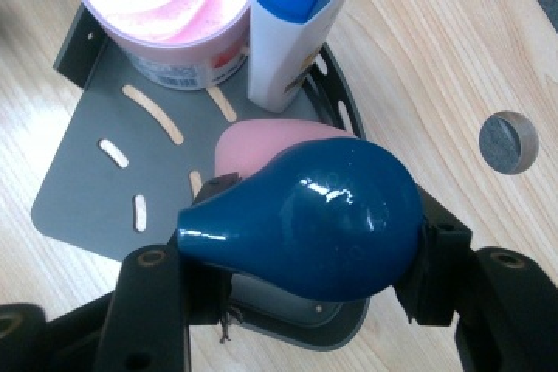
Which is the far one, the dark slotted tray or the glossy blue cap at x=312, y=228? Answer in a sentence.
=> Given the dark slotted tray and the glossy blue cap at x=312, y=228, the farther one from the lens is the dark slotted tray.
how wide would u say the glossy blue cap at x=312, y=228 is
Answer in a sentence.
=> The real width of the glossy blue cap at x=312, y=228 is roughly 44mm.
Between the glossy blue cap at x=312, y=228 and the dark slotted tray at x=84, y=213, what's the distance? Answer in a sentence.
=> distance from the glossy blue cap at x=312, y=228 to the dark slotted tray at x=84, y=213 is roughly 204mm
